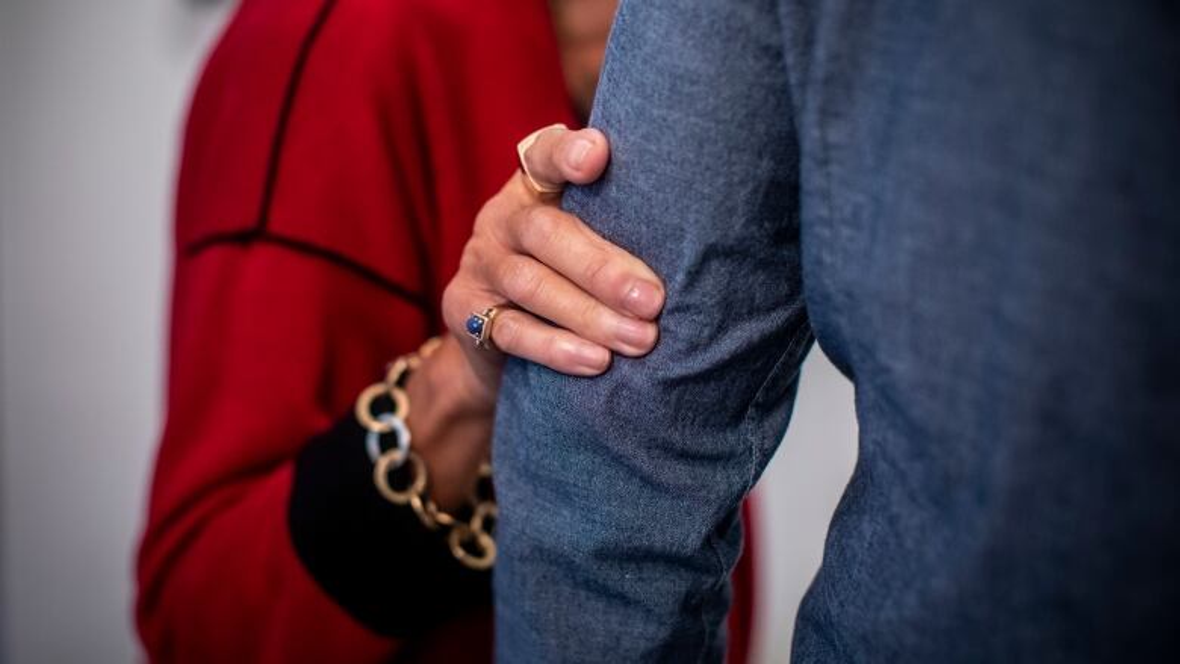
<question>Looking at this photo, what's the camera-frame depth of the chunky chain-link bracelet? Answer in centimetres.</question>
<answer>44.7 cm or so.</answer>
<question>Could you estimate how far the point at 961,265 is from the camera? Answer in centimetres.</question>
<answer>Around 25.7 cm.</answer>
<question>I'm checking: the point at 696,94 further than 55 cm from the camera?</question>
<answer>no</answer>
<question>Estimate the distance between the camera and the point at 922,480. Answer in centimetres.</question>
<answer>It's about 27.2 cm away.</answer>
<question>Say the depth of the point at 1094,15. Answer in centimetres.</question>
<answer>Somewhere near 24.3 cm.</answer>
